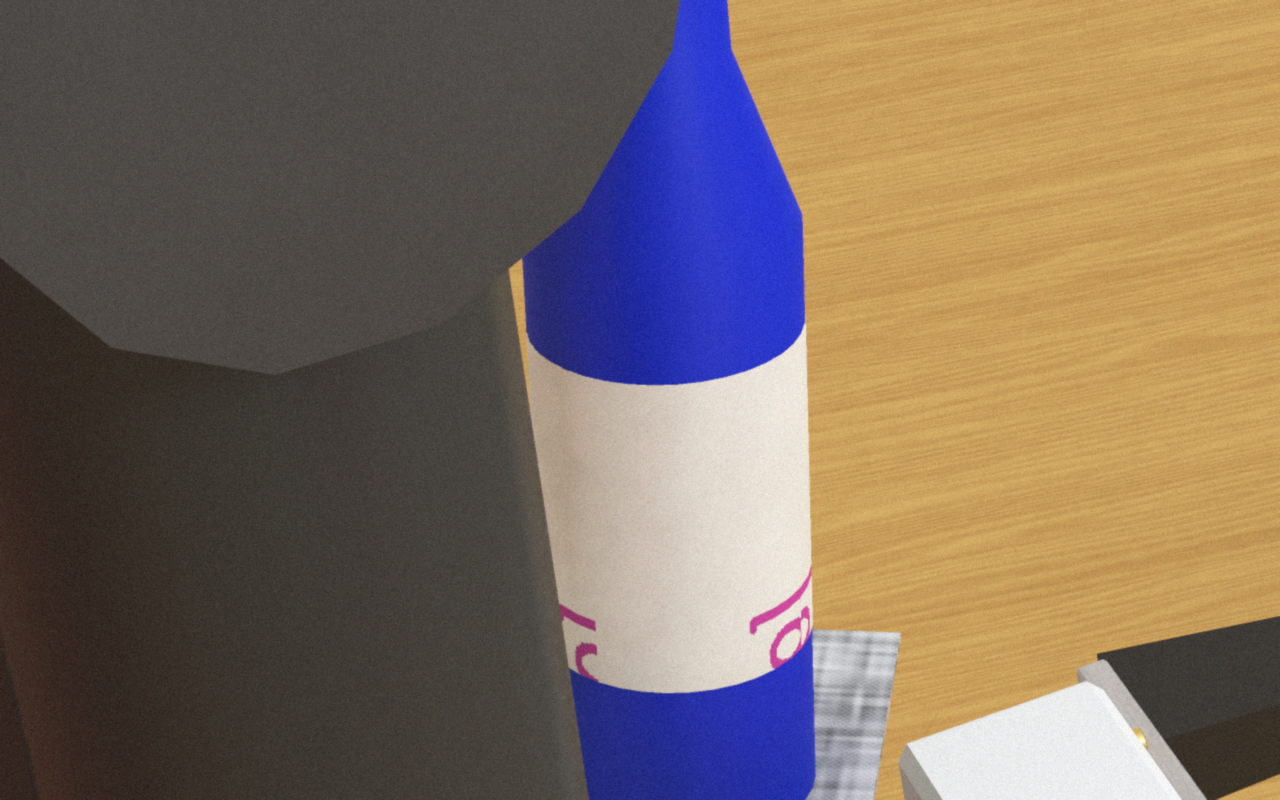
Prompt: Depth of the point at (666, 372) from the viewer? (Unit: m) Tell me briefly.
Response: Looks like 0.882 m.

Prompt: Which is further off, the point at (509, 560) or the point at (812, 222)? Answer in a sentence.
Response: My answer is the point at (812, 222).

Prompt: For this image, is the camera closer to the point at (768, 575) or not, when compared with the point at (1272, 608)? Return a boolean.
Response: true

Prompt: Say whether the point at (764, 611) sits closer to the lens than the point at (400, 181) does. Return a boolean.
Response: false

